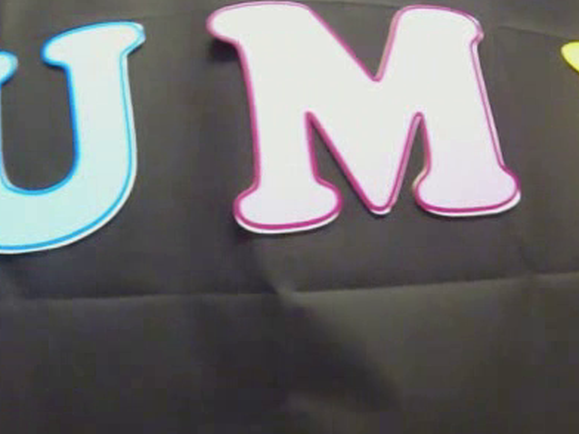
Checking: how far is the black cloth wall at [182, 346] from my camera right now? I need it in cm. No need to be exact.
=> 52 centimeters
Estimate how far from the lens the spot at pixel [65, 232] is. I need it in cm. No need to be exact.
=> 52 centimeters
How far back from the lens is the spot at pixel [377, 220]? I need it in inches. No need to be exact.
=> 22 inches
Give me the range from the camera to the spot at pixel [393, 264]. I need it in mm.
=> 549 millimeters
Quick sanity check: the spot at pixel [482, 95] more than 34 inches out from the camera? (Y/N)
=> N
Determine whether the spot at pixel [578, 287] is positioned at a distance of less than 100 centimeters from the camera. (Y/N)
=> Y
